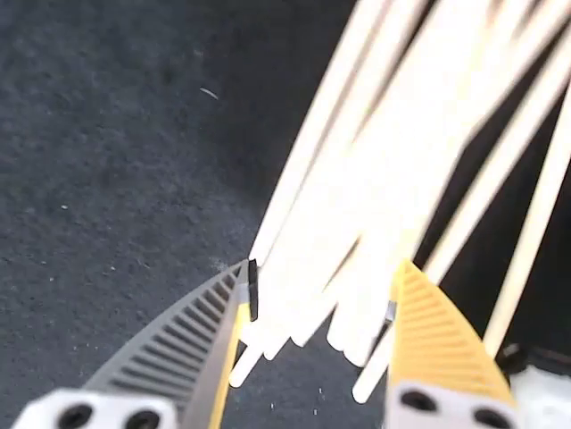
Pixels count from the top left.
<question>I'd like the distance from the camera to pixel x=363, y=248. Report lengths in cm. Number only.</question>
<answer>14.5</answer>
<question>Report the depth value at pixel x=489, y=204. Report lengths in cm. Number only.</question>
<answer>13.7</answer>
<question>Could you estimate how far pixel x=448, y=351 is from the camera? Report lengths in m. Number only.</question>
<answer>0.087</answer>
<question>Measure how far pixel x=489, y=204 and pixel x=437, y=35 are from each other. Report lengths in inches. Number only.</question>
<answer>2.3</answer>
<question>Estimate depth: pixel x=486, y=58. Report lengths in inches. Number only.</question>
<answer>4.7</answer>
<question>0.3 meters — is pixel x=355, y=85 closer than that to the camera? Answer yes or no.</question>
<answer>Yes</answer>
